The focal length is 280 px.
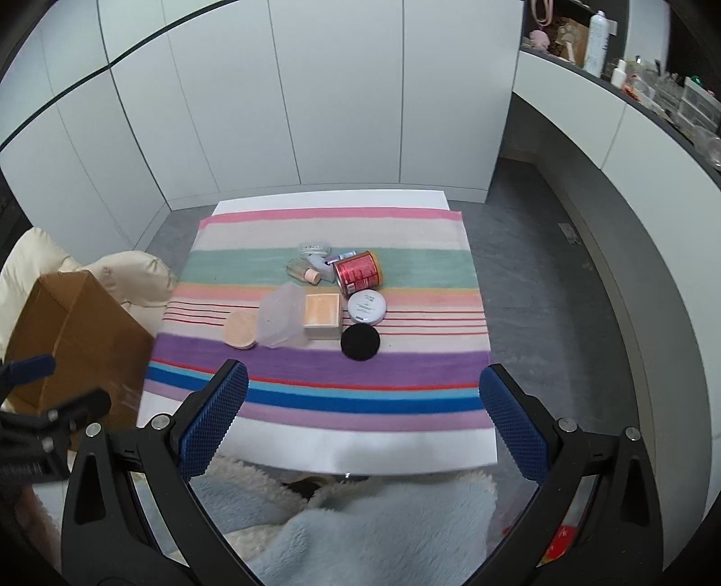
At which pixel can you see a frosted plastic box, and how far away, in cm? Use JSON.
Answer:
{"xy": [281, 322], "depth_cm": 36.2}

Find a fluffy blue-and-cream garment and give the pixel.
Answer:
[360,527]

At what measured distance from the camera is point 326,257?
0.48 metres

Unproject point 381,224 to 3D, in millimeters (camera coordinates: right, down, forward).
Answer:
(37, -115, 526)

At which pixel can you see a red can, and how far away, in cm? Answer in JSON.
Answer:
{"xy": [358, 272], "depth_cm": 40.1}

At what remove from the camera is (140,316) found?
0.47 meters

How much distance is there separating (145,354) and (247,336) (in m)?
0.24

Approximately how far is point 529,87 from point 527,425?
1.06 metres

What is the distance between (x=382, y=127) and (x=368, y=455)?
1105 mm

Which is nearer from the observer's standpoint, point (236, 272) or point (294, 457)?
point (294, 457)

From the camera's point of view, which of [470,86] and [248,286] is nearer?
[248,286]

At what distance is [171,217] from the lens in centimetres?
134.7

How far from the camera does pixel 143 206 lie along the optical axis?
3.737ft

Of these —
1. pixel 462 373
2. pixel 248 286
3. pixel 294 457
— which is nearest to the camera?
pixel 294 457

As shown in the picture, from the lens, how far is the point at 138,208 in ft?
3.60

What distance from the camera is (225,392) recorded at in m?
0.09

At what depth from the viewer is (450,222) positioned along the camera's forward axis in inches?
20.70

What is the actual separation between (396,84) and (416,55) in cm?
14.8

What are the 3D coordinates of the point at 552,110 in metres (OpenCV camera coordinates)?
(0.566, -0.518, 0.554)

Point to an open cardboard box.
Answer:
(76, 333)

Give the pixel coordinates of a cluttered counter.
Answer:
[653,94]

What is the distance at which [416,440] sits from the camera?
0.30 meters

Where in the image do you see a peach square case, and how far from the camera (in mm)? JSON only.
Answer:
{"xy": [321, 312], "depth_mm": 369}
